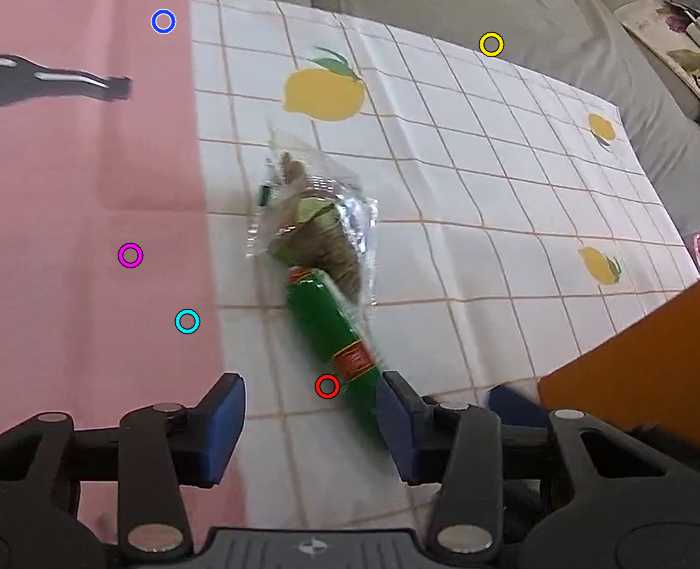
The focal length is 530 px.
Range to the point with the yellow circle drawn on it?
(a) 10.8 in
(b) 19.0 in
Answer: (b) 19.0 in
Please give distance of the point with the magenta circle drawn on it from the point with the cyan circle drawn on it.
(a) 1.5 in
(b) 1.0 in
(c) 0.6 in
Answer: (a) 1.5 in
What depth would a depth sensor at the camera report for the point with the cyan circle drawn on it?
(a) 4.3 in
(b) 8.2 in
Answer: (b) 8.2 in
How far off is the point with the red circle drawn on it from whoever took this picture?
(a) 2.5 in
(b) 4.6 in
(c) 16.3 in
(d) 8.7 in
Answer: (d) 8.7 in
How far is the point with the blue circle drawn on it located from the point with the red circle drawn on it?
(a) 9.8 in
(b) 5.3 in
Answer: (a) 9.8 in
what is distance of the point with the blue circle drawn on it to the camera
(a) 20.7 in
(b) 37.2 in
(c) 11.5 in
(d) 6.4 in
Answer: (c) 11.5 in
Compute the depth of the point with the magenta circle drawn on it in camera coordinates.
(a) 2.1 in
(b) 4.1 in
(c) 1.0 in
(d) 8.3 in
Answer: (d) 8.3 in
